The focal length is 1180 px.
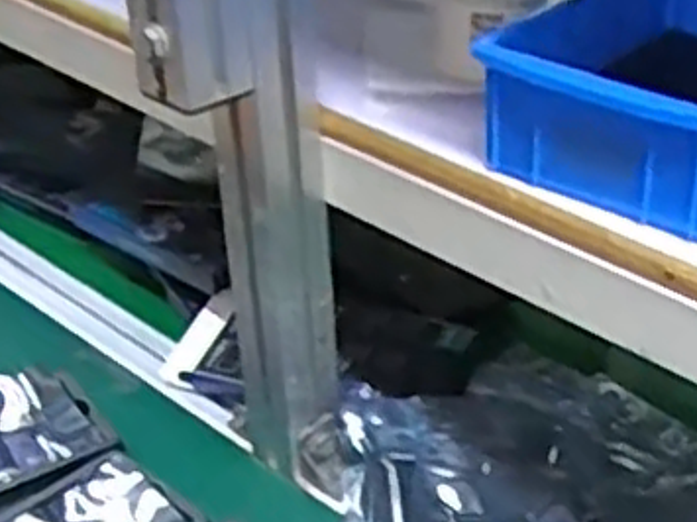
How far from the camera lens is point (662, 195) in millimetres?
493

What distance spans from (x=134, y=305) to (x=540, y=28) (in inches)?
19.94

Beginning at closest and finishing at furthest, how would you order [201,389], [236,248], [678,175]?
1. [678,175]
2. [236,248]
3. [201,389]

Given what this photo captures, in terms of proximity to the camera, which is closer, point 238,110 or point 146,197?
point 238,110

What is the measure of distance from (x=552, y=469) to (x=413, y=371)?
12.2 centimetres

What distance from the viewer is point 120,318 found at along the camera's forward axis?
962 mm

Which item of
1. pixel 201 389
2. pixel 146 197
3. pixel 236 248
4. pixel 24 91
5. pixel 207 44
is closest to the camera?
pixel 207 44

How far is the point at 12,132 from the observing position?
106.9 cm

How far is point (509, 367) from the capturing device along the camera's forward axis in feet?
2.558

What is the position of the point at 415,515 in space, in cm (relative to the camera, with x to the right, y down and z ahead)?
(3.7, 14.1, 64.7)

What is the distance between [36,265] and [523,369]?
1.345ft

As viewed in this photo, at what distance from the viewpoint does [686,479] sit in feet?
2.217

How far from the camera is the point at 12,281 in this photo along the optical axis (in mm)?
971

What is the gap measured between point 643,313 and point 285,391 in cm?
25.1

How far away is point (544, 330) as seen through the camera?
3.090ft

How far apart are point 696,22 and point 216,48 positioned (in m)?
0.269

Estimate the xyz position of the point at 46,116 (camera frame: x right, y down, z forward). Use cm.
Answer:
(-26.1, -12.5, 107.7)

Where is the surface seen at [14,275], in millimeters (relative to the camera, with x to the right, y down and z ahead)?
(-262, 13, 973)

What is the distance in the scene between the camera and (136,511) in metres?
0.682

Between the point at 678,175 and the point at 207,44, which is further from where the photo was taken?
the point at 207,44

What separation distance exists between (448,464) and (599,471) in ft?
0.304

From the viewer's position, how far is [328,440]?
0.704m

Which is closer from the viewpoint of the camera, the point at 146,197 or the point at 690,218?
the point at 690,218
